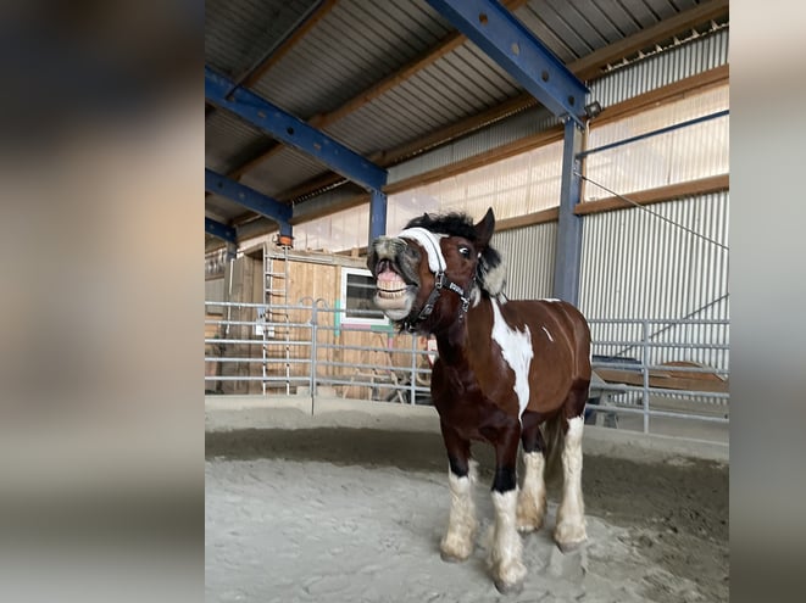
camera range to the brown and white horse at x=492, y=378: 2.9 m.
